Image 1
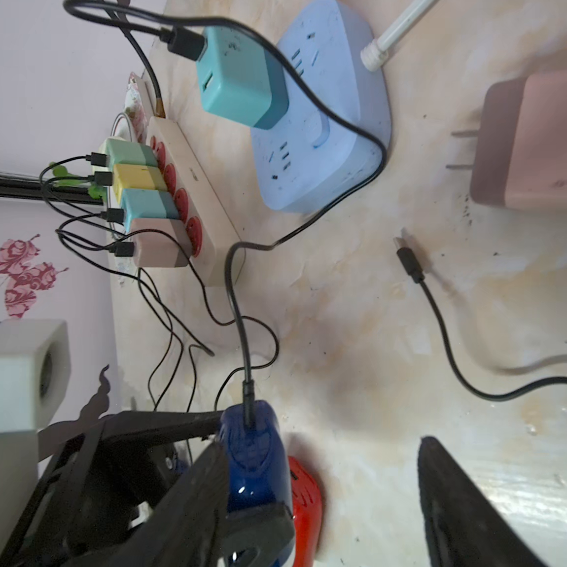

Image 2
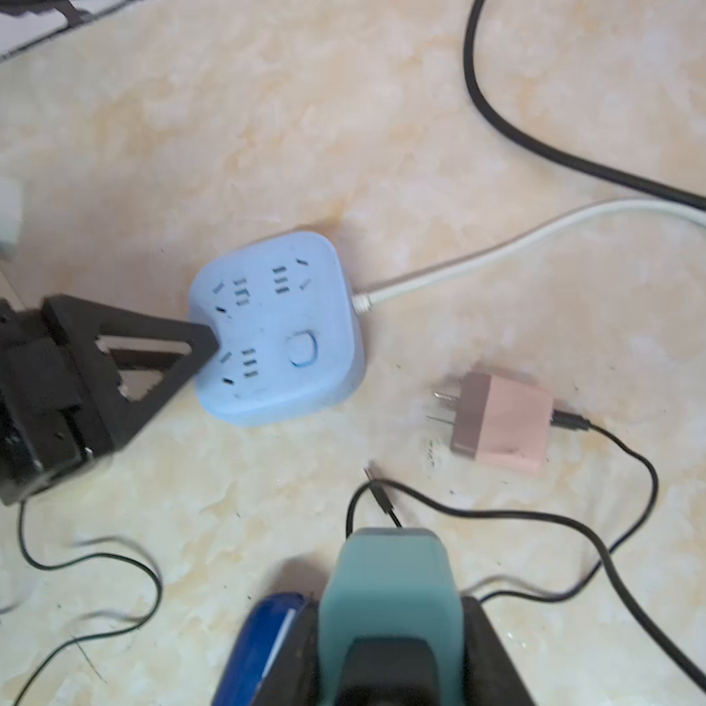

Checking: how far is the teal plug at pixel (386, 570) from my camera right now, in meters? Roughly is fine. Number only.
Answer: 0.08
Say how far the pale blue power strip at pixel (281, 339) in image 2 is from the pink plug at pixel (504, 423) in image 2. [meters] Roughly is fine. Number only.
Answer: 0.13
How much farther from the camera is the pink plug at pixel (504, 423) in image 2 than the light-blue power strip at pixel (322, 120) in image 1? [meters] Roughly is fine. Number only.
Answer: 0.04
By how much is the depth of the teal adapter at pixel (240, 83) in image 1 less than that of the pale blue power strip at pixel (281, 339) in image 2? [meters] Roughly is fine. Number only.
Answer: 0.07
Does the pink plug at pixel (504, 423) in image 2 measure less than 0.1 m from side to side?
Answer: Yep
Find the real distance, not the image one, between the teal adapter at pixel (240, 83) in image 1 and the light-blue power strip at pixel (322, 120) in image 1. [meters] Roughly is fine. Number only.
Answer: 0.05
